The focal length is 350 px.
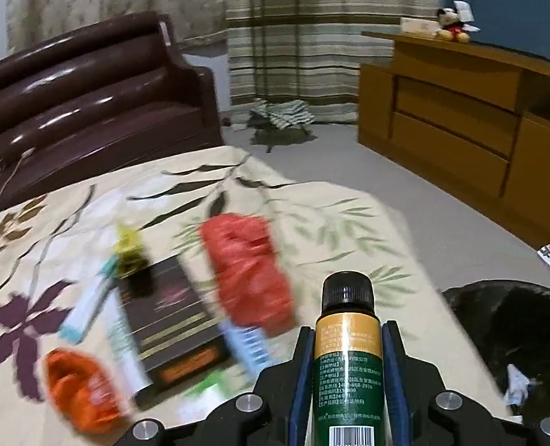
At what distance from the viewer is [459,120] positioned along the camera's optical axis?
3.995 feet

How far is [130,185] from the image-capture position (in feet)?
1.47

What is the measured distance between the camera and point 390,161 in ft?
5.75

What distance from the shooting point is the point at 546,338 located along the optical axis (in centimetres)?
31.5

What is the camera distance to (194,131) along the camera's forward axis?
181.1 cm

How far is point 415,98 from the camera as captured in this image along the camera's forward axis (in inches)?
55.72

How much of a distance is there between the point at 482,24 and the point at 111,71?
214.5cm

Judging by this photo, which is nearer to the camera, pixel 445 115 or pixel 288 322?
pixel 288 322

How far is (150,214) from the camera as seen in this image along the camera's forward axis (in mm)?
358

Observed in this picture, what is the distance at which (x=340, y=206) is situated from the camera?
1.017ft

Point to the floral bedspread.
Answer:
(61,436)

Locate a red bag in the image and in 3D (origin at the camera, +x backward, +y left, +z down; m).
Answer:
(246,273), at (-0.208, 0.018, 0.030)

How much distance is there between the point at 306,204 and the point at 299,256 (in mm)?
78

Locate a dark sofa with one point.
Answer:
[61, 99]

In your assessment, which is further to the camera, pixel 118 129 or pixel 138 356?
pixel 118 129

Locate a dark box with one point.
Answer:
[170,324]

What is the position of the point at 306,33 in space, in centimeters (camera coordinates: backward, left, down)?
(-196.4, -14.5, -120.7)

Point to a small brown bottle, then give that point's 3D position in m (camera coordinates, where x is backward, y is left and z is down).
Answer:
(348, 374), at (-0.091, -0.020, 0.044)

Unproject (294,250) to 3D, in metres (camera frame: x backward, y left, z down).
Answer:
(-0.267, -0.015, 0.022)

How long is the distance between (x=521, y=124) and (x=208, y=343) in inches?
48.60

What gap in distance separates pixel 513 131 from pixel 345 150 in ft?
3.35

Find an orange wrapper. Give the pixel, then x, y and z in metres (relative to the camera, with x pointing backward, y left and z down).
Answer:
(80, 394), at (-0.148, 0.111, 0.086)

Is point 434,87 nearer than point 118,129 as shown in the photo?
Yes
